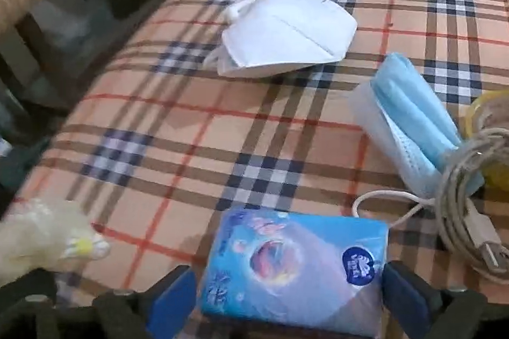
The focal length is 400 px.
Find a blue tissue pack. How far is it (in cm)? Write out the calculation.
Pixel: (293, 269)
Opposite edges: (209, 255), (380, 282)
Apparent size = √((380 - 209)² + (282 - 255)²) = 173 px
Actual size ≈ 5.7 cm
Distance from the camera = focal length · actual size / apparent size = 400 · 5.7 / 173 = 13.2 cm
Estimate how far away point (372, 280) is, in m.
0.123
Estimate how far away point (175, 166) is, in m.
0.229
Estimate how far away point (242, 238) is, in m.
0.135
